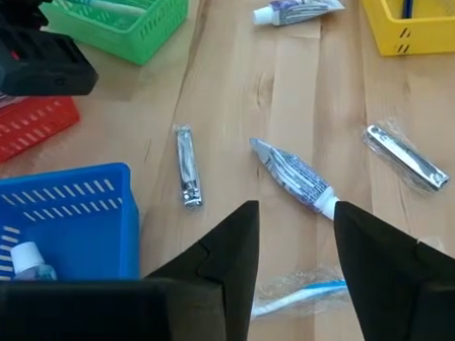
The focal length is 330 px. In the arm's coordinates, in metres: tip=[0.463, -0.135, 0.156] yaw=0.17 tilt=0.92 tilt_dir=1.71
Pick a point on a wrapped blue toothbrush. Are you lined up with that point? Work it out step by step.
Wrapped blue toothbrush: pixel (296, 290)
Where the gripper would land if it went straight down: (277, 298)
Gap right in the picture ≈ 0.013 m
Gap up in the picture ≈ 0.006 m
Picture right, in the arm's axes = (cos(yaw), sin(yaw)) = (cos(0.17), sin(0.17)) = (0.986, 0.169)
Picture up, in the arm's axes = (-sin(yaw), cos(yaw)) = (-0.169, 0.986)
Move = gap right × picture right + gap up × picture up = 0.013 × (0.986, 0.169) + 0.006 × (-0.169, 0.986) = (0.012, 0.008) m
Goal = tip + move = (0.463, -0.135) + (0.012, 0.008) = (0.475, -0.127) m
Distance to move = √(0.012² + 0.008²) = 0.014 m
Lined up (within 0.02 m)? 0.014 < 0.02, so yes
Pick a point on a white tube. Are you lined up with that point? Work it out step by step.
White tube: pixel (290, 174)
Where the gripper would land if it went straight down: (277, 298)
Gap right in the picture ≈ 0.010 m
Gap up in the picture ≈ 0.091 m
Picture right, in the arm's axes = (cos(yaw), sin(yaw)) = (cos(0.17), sin(0.17)) = (0.986, 0.169)
Picture up, in the arm's axes = (-sin(yaw), cos(yaw)) = (-0.169, 0.986)
Move = gap right × picture right + gap up × picture up = 0.010 × (0.986, 0.169) + 0.091 × (-0.169, 0.986) = (-0.006, 0.091) m
Goal = tip + move = (0.463, -0.135) + (-0.006, 0.091) = (0.457, -0.044) m
Distance to move = √((-0.006)² + 0.091²) = 0.091 m
Lined up (within 0.02 m)? 0.091 ≥ 0.02, so no
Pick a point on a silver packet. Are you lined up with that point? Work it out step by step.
Silver packet: pixel (405, 158)
Where the gripper would land if it went straight down: (277, 298)
Gap right in the picture ≈ 0.112 m
Gap up in the picture ≈ 0.112 m
Picture right, in the arm's axes = (cos(yaw), sin(yaw)) = (cos(0.17), sin(0.17)) = (0.986, 0.169)
Picture up, in the arm's axes = (-sin(yaw), cos(yaw)) = (-0.169, 0.986)
Move = gap right × picture right + gap up × picture up = 0.112 × (0.986, 0.169) + 0.112 × (-0.169, 0.986) = (0.092, 0.129) m
Goal = tip + move = (0.463, -0.135) + (0.092, 0.129) = (0.555, -0.006) m
Distance to move = √(0.092² + 0.129²) = 0.158 m
Lined up (within 0.02 m)? 0.158 ≥ 0.02, so no
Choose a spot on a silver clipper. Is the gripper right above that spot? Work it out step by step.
Silver clipper: pixel (185, 165)
Where the gripper would land if it went straight down: (277, 298)
Gap right in the picture ≈ -0.077 m
Gap up in the picture ≈ 0.102 m
Picture right, in the arm's axes = (cos(yaw), sin(yaw)) = (cos(0.17), sin(0.17)) = (0.986, 0.169)
Picture up, in the arm's axes = (-sin(yaw), cos(yaw)) = (-0.169, 0.986)
Move = gap right × picture right + gap up × picture up = -0.077 × (0.986, 0.169) + 0.102 × (-0.169, 0.986) = (-0.093, 0.088) m
Goal = tip + move = (0.463, -0.135) + (-0.093, 0.088) = (0.370, -0.047) m
Distance to move = √((-0.093)² + 0.088²) = 0.128 m
Lined up (within 0.02 m)? 0.128 ≥ 0.02, so no
